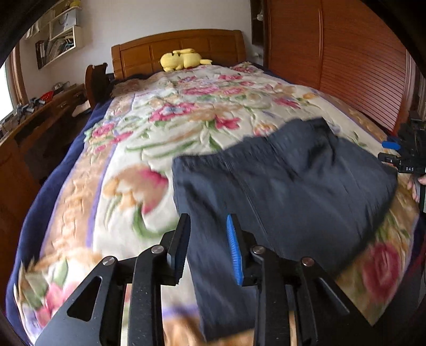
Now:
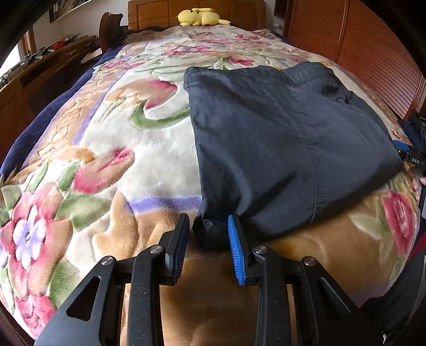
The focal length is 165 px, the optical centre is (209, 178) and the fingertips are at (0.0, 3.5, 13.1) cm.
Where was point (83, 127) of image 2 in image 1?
[90, 228]
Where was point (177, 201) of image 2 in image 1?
[187, 309]
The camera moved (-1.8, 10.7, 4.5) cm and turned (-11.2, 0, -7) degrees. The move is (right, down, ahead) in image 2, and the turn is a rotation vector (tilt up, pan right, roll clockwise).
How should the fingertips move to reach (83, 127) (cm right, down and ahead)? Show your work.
In image 1: (90, 228)
Lens distortion: too large to triangulate
Depth by eye ≈ 21.6 cm
Right of the camera ≈ -22.0 cm
Down from the camera ≈ -8.9 cm
Offset = (right, down, depth) - fingertips = (-22.0, -8.9, 21.6) - (0.0, 3.5, 13.1) = (-22.0, -12.4, 8.5) cm
Between the fingers? no
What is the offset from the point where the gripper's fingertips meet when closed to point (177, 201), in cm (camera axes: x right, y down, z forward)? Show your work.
In image 1: (187, 309)
Lens distortion: too large to triangulate
Depth by eye ≈ 13.9 cm
Right of the camera = (x - centre x) · depth / focal length = (177 - 209) · 13.9 / 165 = -2.7 cm
Down from the camera = (y - centre y) · depth / focal length = (201 - 178) · 13.9 / 165 = 1.9 cm
Offset = (right, down, depth) - fingertips = (-2.7, 1.9, 13.9) - (0.0, 3.5, 13.1) = (-2.7, -1.6, 0.8) cm
Between the fingers? maybe
